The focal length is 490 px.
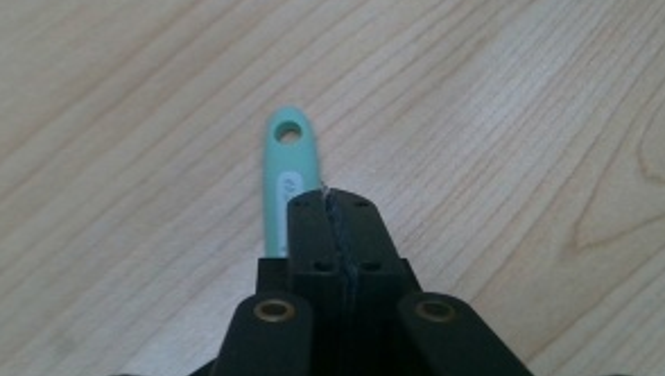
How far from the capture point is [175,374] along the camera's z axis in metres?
0.119

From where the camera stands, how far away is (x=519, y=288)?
127 mm

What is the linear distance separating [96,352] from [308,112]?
0.088 meters

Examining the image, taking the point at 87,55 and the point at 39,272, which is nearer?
the point at 39,272

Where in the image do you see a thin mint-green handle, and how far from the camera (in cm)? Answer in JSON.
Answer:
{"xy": [288, 152], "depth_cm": 13.5}

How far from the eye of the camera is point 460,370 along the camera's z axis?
62 millimetres

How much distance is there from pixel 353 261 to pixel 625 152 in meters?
0.097

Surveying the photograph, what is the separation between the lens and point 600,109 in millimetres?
144

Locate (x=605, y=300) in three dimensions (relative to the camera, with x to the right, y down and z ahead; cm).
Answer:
(6.5, 2.7, 12.6)

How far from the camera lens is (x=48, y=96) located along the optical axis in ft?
0.484

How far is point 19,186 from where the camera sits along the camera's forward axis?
13.7 centimetres

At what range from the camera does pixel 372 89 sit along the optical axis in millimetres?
147

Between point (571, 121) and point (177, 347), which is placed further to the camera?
point (571, 121)

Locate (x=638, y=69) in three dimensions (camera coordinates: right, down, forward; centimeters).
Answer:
(8.5, -3.3, 14.9)

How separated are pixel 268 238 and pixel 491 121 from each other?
7.1cm

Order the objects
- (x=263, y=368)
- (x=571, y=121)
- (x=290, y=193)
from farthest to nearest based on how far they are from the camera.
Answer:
1. (x=571, y=121)
2. (x=290, y=193)
3. (x=263, y=368)

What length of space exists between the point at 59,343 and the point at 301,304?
87 millimetres

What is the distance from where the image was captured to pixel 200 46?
15.3 centimetres
